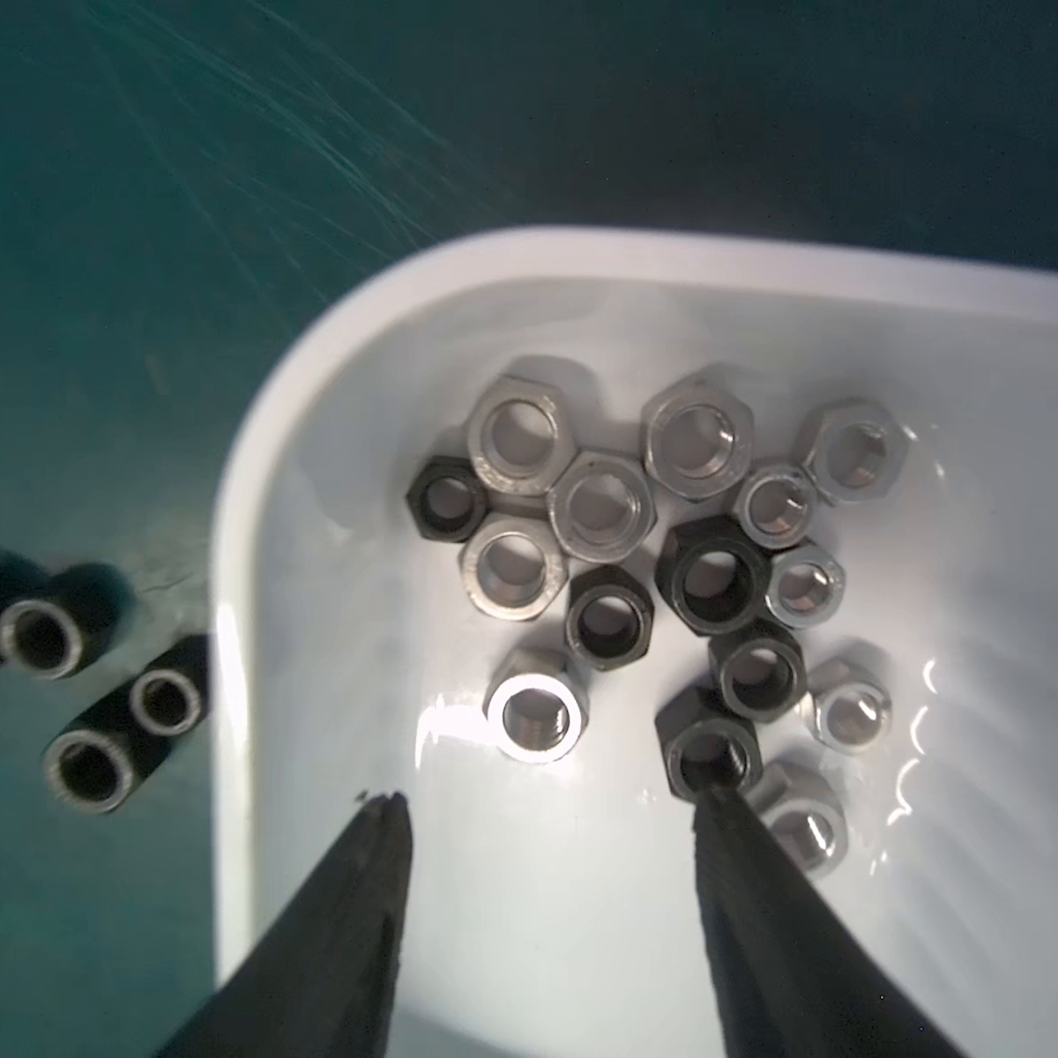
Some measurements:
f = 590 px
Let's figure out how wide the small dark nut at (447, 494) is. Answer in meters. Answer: roughly 0.017 meters
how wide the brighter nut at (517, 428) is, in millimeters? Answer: roughly 25 millimeters
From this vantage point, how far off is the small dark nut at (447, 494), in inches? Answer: roughly 5.5 inches
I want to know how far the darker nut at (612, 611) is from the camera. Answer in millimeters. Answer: roughly 145 millimeters
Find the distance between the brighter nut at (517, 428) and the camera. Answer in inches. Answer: roughly 5.3 inches
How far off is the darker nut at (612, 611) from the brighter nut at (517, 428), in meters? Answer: roughly 0.047 meters
